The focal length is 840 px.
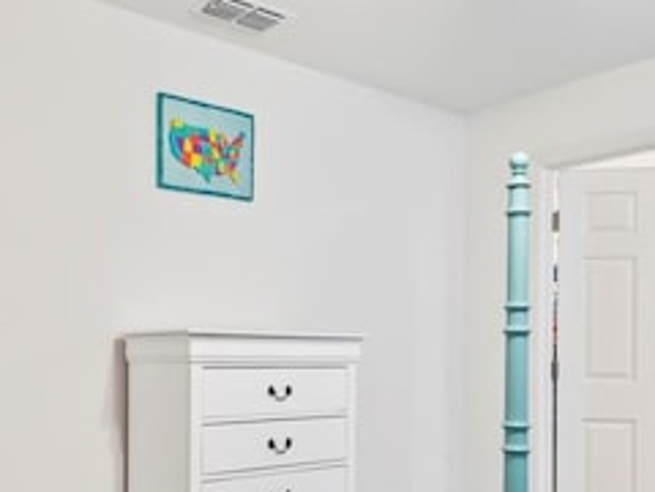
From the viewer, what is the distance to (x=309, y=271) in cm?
349

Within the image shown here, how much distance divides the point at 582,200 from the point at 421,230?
2.39ft

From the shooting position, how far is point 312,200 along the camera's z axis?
354cm

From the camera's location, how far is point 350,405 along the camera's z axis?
2955mm

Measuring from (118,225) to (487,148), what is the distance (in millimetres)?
1974

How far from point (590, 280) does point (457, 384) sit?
2.51 feet

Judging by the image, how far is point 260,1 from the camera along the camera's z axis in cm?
294

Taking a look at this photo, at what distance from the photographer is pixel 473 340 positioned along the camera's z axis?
4.07 meters

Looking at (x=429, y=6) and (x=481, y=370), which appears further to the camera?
(x=481, y=370)

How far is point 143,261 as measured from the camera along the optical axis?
115 inches

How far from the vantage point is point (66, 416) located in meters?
2.64

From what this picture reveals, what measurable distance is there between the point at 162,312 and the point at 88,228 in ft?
1.32

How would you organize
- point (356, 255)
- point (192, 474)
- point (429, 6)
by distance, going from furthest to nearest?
point (356, 255) → point (429, 6) → point (192, 474)

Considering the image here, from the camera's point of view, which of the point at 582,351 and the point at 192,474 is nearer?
the point at 192,474

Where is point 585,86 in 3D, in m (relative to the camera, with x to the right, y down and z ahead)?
(1.07, -0.65, 3.80)

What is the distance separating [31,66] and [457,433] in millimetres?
2496

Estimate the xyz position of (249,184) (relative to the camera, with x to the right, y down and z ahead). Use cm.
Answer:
(-31, -22, 331)

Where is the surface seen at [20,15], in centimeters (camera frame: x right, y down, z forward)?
(-97, -71, 269)

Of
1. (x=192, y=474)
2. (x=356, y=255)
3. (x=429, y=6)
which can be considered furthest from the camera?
(x=356, y=255)

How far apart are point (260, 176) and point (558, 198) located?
1413mm

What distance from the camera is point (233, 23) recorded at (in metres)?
3.10

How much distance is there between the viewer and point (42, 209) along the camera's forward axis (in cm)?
267

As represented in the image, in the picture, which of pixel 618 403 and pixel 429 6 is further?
pixel 618 403
